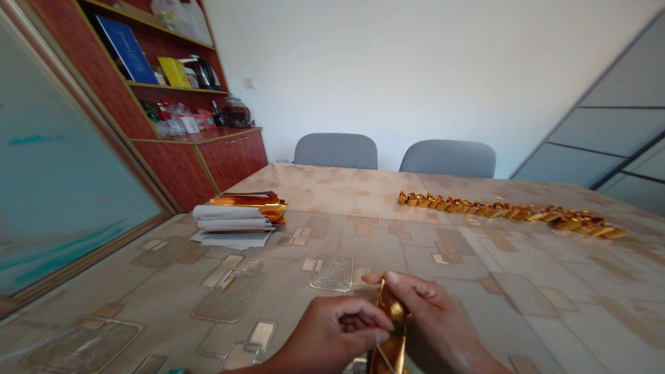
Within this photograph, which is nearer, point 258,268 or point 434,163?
point 258,268

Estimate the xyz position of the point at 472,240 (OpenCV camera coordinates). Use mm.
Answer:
(308, 157, 369)

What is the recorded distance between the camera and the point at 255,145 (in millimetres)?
1658

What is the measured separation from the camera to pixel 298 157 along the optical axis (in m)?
0.850

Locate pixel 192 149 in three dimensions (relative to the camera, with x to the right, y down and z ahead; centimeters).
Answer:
(-83.6, -30.0, 109.6)

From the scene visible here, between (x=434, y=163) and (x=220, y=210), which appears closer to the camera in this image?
(x=220, y=210)

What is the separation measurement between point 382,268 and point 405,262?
0.160 feet

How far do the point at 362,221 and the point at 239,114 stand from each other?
5.442 ft

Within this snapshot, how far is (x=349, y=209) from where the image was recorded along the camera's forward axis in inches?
18.72

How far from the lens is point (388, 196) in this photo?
0.549m

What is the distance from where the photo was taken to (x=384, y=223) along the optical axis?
16.51 inches

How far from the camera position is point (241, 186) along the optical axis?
1.904 ft

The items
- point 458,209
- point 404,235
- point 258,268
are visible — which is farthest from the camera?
point 458,209

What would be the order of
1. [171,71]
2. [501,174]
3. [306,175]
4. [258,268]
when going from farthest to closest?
[501,174], [171,71], [306,175], [258,268]

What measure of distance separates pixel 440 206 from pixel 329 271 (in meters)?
0.375

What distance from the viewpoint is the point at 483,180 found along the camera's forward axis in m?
0.702

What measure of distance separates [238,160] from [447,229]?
1.551 m

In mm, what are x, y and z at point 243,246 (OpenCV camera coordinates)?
(-172, 153, 345)

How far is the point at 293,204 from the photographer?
494mm

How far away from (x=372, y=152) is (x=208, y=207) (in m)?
0.723

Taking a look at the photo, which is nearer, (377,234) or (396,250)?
(396,250)

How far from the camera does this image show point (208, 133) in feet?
5.033

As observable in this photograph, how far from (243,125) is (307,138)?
108.0 centimetres
